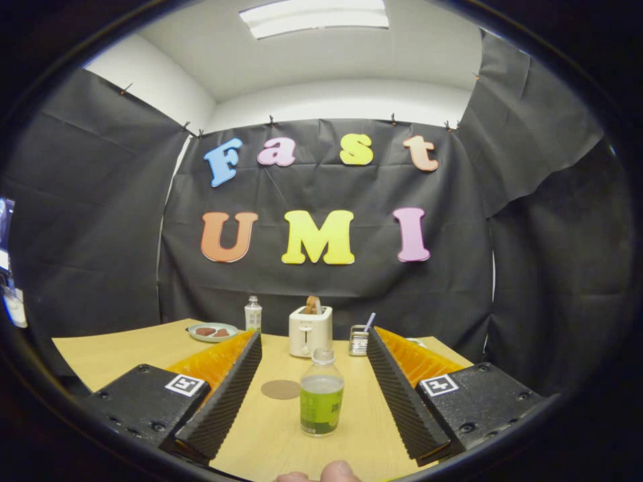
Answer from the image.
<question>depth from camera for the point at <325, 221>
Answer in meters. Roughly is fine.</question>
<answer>The camera is 1.01 m from the point at <325, 221>.</answer>
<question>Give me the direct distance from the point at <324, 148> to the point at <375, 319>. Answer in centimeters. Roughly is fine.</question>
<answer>It comes to 104 cm.</answer>
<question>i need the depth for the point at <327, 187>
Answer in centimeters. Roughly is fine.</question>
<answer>105 cm, roughly.</answer>
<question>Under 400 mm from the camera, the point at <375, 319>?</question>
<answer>No</answer>
